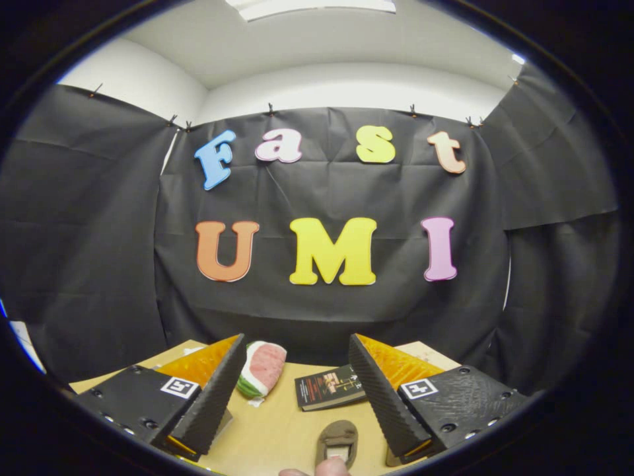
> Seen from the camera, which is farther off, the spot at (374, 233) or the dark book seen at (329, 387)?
The spot at (374, 233)
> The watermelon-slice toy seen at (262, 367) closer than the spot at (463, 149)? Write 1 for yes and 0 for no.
1
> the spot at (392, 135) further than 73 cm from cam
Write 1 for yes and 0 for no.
1
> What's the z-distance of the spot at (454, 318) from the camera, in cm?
76.4 cm
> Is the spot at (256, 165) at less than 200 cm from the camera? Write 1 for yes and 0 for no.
1
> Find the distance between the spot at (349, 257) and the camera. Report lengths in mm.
855 mm
